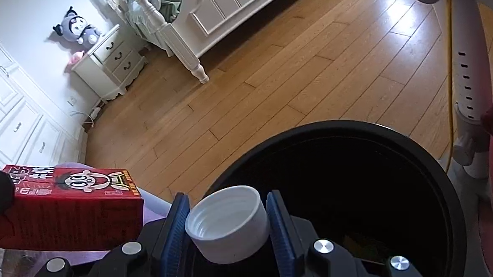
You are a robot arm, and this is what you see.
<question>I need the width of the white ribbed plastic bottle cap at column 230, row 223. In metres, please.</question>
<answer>My estimate is 0.032 metres.</answer>
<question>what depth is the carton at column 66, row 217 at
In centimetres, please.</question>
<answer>Roughly 9.9 centimetres.</answer>
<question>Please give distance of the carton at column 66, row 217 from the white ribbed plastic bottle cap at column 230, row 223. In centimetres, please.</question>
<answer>Approximately 7.6 centimetres.</answer>
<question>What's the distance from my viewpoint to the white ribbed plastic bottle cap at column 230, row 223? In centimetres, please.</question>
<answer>I'd estimate 10.1 centimetres.</answer>
